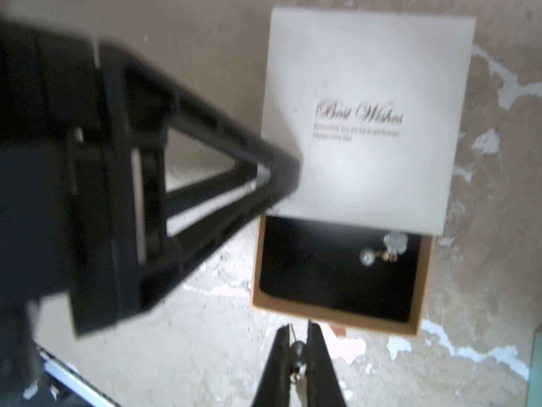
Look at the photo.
> Tell me by how much the jewelry box at (365, 80) is farther from the camera than pixel (278, 386). Round it.
4 cm
> Say whether pixel (272, 157) is located less than 6 cm from the camera that shot this.
no
> Depth to pixel (396, 208), please. Round it.
11 cm
> What depth does the camera see pixel (429, 400) at? Round it.
15 cm
> how far pixel (528, 244) from the jewelry box at (365, 80)
Round it.
14 cm
> How far from pixel (272, 157) is pixel (429, 400)? Round it.
18 cm
